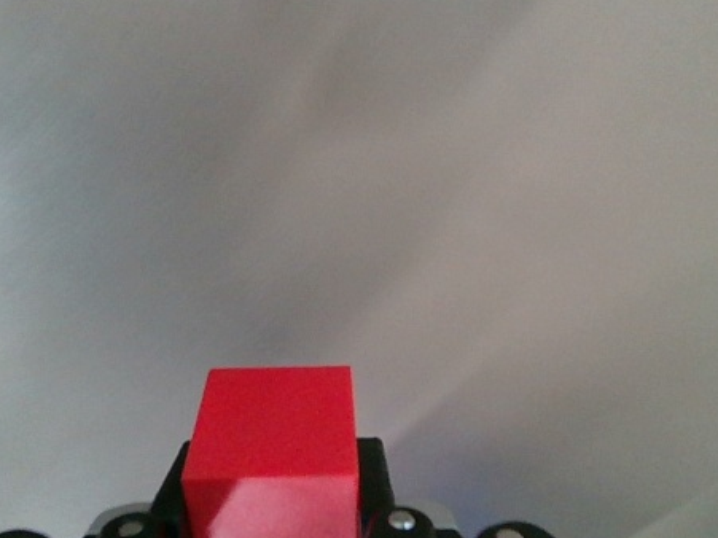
(1) 10 in — is the red cube @ <277, 487> closer than that to the camera?
Solution: yes
(2) Would pixel <239, 446> be more than 2.6 in from the camera in this shot?
Solution: yes
(3) What's the distance to pixel <540, 428> from the camera position? Use a full sentence.
Solution: The estimated depth of pixel <540, 428> from the camera is 14.6 in.
(4) Quick one: depth of pixel <83, 77>? Use a full sentence.
Solution: Looking through the camera, pixel <83, 77> is about 7.6 in away.
